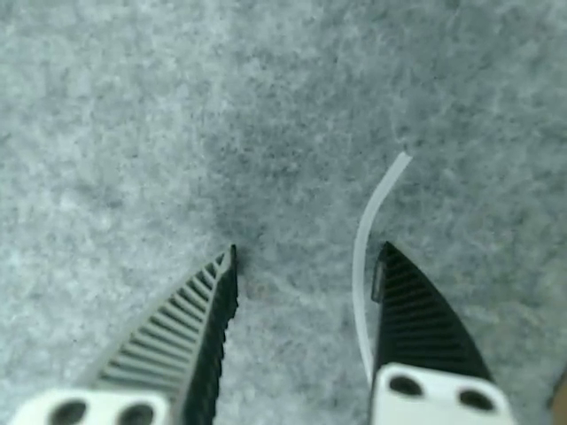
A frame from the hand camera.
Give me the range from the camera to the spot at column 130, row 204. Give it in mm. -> 133 millimetres
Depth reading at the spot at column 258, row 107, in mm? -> 124 millimetres
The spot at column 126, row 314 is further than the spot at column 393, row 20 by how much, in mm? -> 27 millimetres
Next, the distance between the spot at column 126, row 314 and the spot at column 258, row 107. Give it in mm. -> 87 millimetres
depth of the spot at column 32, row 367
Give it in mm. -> 151 millimetres
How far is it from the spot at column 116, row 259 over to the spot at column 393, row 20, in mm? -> 118 millimetres
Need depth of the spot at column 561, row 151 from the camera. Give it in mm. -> 127 millimetres
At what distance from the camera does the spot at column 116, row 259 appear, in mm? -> 139 millimetres
